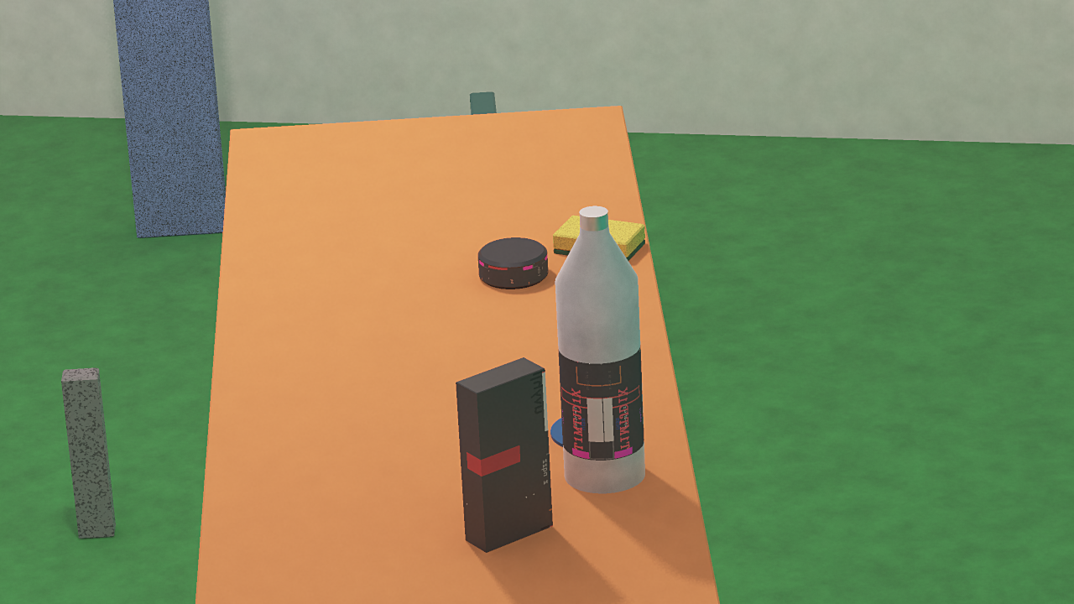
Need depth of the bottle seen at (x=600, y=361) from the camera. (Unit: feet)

12.5 ft.

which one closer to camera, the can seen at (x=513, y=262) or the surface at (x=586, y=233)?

The surface at (x=586, y=233).

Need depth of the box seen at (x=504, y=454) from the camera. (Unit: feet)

12.2 ft.

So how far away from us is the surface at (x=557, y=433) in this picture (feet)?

13.1 ft.

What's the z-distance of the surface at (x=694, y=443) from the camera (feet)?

19.8 ft.

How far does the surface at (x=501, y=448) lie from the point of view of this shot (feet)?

12.2 ft.

